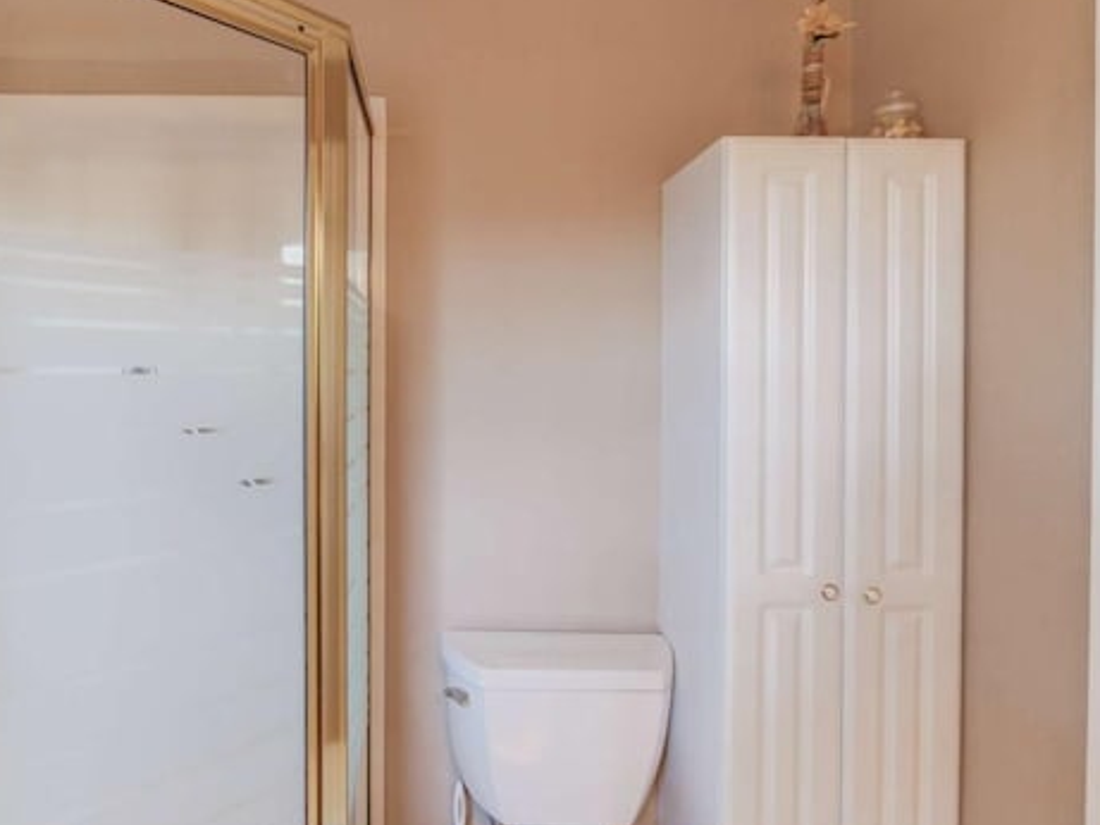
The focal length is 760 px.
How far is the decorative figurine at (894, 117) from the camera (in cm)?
142.3
